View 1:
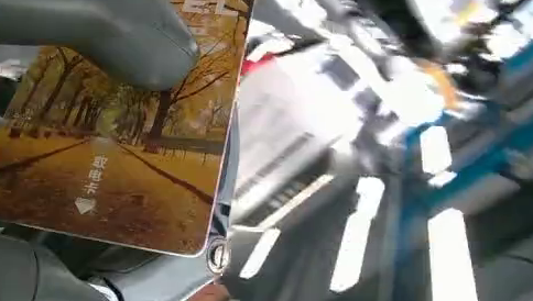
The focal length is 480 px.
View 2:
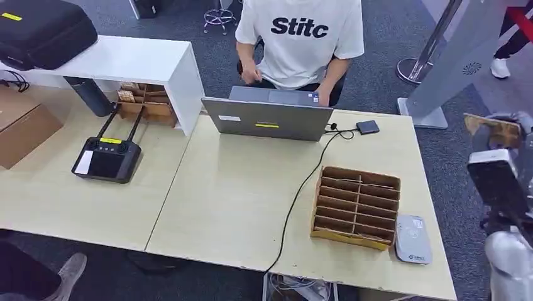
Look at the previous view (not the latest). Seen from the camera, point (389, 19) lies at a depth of 199 centimetres.
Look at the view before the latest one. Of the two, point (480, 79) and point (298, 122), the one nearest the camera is point (480, 79).
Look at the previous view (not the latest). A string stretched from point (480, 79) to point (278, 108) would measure 577 centimetres.
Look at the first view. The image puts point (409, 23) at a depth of 195 centimetres.
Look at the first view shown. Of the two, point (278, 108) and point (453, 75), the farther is point (278, 108).
